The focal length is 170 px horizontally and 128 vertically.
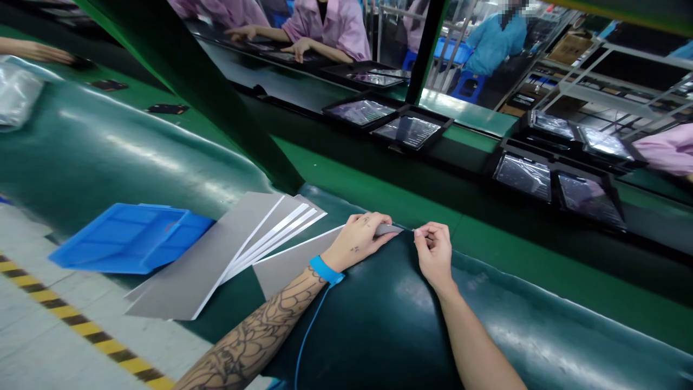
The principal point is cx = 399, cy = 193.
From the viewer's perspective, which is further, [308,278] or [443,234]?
[443,234]

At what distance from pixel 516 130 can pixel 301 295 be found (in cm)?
99.8

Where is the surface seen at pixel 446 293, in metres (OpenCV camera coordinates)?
(0.081, 0.229, 0.292)

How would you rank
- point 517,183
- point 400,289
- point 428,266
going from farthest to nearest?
point 517,183 > point 400,289 > point 428,266

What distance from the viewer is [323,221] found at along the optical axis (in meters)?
0.391

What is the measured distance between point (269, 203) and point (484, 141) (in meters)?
0.780

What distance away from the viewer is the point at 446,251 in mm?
312

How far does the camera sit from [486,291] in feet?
1.172

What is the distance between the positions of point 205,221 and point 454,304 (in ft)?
1.770

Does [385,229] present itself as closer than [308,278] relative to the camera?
No

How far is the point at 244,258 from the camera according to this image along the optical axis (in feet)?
1.052

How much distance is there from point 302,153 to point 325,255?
1.314 ft

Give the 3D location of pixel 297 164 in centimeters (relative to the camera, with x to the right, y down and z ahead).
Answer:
(-28.8, -11.0, 47.3)

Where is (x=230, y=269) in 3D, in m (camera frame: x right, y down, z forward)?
(-0.310, 0.182, 0.307)

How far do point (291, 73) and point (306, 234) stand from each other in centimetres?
98.1

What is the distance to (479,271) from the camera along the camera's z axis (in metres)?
0.369

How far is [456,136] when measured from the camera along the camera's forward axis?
0.684m

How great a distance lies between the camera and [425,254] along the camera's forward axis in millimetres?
311

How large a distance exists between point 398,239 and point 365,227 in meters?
0.120

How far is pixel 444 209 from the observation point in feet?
1.520

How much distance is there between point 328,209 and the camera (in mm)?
406

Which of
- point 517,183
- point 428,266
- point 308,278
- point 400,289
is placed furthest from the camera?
point 517,183

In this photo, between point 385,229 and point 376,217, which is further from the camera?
point 385,229
